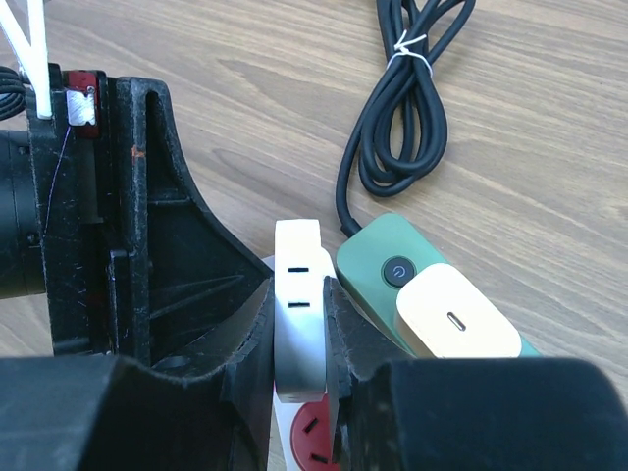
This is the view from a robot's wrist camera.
### nearer the camera? point 557,246 or point 352,113
Point 557,246 sits closer.

### In terms of depth, which comes first from the camera: point 368,133 or point 355,351?
The nearer one is point 355,351.

### How far into the scene is point 415,392, counting from the camera?
It's about 3.4 centimeters away.

### At what distance from the camera does point 287,360 appear?
Estimated at 12.0 centimeters.

